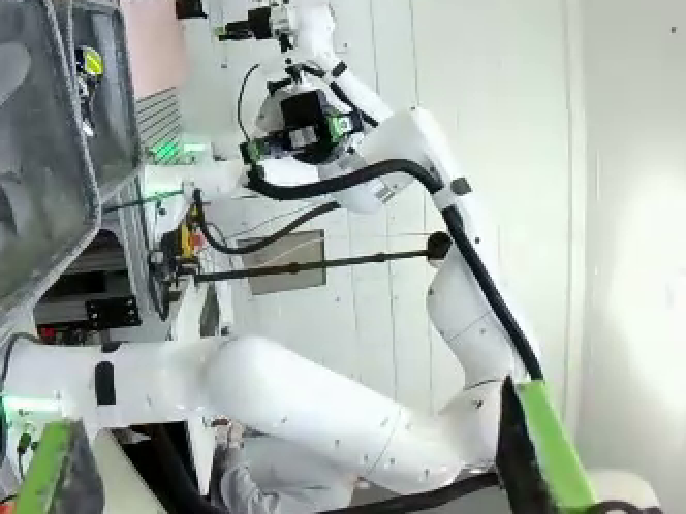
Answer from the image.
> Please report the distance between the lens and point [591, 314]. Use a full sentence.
Point [591, 314] appears at a camera distance of 370cm.
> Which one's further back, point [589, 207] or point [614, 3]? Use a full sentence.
Comparing how far point [589, 207] and point [614, 3] are from the camera, the farther is point [589, 207].
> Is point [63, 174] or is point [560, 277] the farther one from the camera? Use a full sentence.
Comparing point [63, 174] with point [560, 277], the object at greater depth is point [560, 277].
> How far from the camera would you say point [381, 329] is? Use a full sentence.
The distance from the camera to point [381, 329] is 388cm.
